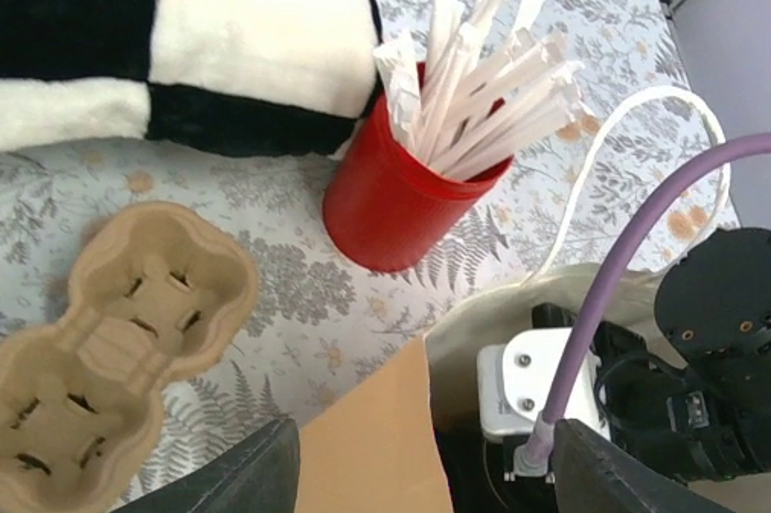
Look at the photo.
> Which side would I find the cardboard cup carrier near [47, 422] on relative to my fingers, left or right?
Left
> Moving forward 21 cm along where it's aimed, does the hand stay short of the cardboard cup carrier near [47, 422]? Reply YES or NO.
NO
